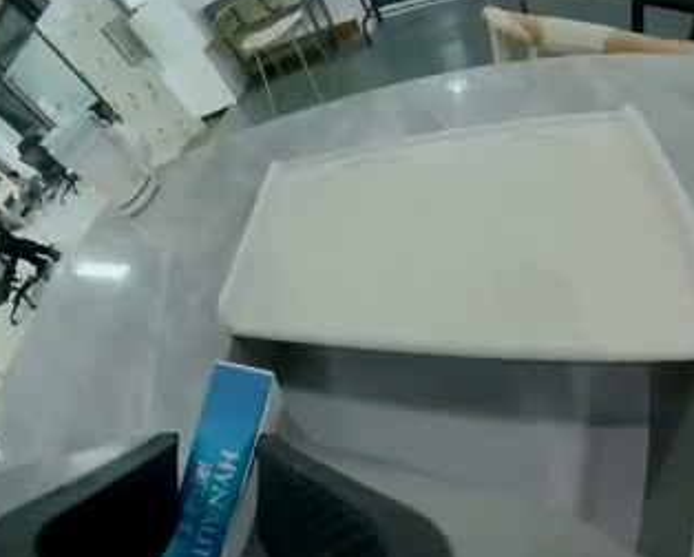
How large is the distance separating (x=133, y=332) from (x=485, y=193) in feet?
1.121

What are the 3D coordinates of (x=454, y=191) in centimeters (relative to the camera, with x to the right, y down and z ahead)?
(6.1, -4.7, 19.3)

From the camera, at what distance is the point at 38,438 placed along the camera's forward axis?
0.826ft

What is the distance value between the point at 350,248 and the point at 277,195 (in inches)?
3.05

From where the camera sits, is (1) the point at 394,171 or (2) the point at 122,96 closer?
(1) the point at 394,171

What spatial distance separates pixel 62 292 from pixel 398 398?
1.730 ft

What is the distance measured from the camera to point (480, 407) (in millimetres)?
188

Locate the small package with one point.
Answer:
(208, 496)

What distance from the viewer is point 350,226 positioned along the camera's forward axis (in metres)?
0.199

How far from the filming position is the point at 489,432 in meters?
0.180

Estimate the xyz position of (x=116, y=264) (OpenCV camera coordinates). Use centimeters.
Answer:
(-32.1, -2.1, 39.5)

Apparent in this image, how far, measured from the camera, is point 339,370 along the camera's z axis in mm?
221

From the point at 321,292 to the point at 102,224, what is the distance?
0.524 metres

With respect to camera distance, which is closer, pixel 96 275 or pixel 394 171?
pixel 394 171

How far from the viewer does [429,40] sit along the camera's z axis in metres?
1.876

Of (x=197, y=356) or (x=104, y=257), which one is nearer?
(x=197, y=356)

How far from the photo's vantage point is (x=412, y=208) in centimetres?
19.4

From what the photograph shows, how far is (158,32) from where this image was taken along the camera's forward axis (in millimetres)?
1771
